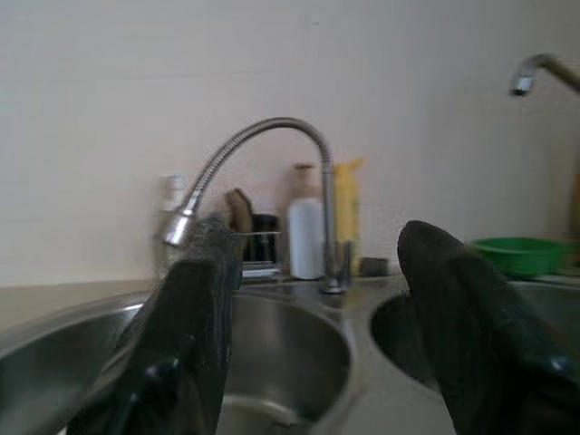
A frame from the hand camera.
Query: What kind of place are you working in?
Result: I'm at a sink area with metal basins set into a counter against a pale wall.
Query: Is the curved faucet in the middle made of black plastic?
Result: No, the curved faucet in the middle is silver and looks like metal.
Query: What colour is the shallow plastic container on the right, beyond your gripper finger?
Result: It is green.
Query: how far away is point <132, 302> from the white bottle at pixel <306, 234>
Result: 27.9 cm.
